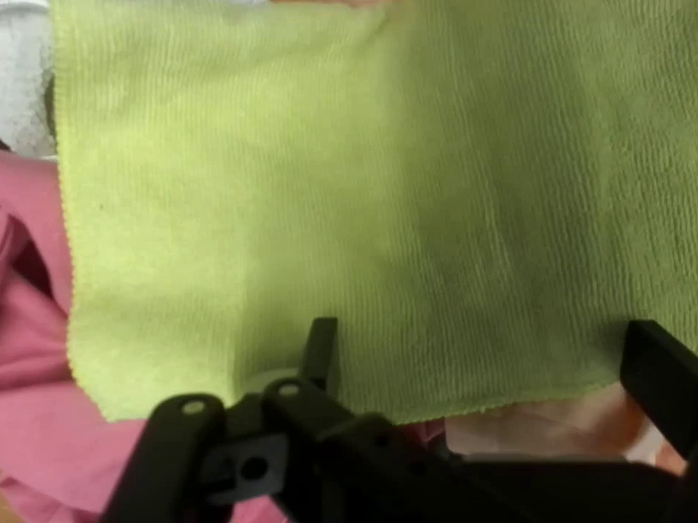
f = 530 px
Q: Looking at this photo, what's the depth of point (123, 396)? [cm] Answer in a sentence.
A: The camera is 16.7 centimetres from point (123, 396).
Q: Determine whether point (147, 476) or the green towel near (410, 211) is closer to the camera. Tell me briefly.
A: Should be point (147, 476).
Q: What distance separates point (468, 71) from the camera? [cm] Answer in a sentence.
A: I'd estimate 16.8 centimetres.
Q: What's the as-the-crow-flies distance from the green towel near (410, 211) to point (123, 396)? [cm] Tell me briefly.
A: Just about 10.6 centimetres.
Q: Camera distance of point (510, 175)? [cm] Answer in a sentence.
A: I'd say 16.2 centimetres.
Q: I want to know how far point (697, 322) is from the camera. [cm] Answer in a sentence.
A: Its depth is about 15.3 centimetres.
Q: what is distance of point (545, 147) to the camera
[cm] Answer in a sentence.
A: It's roughly 15.7 centimetres from the lens.
